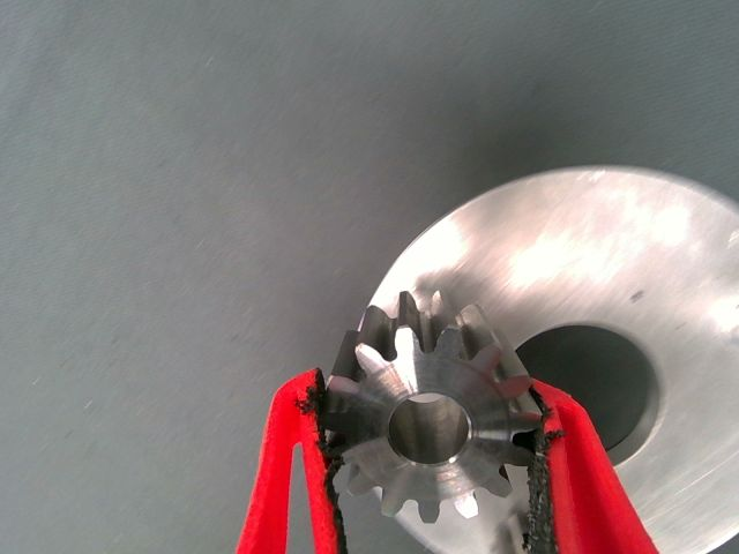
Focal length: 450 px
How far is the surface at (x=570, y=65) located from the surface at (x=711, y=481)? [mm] 132
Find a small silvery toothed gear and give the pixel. (x=430, y=431)
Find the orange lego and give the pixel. No orange lego in this image.
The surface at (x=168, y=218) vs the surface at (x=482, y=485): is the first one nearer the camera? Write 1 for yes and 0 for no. 0
